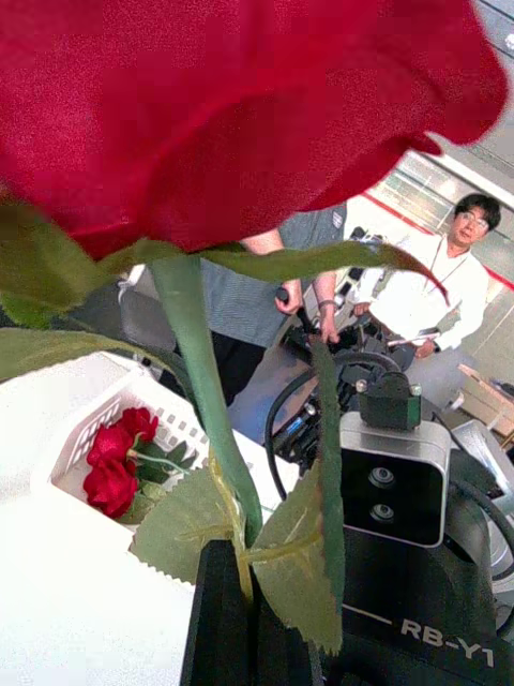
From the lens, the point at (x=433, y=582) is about 169 millimeters away.
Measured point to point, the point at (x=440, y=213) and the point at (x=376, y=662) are 5185 millimeters apart.
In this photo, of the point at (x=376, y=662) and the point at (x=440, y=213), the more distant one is the point at (x=440, y=213).
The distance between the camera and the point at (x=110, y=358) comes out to 1002 millimeters.
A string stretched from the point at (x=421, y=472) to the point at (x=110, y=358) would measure 950 millimeters.
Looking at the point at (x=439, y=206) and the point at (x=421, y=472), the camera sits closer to the point at (x=421, y=472).
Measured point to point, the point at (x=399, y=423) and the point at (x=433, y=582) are 73 millimeters apart.
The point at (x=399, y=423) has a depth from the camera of 151 millimeters.
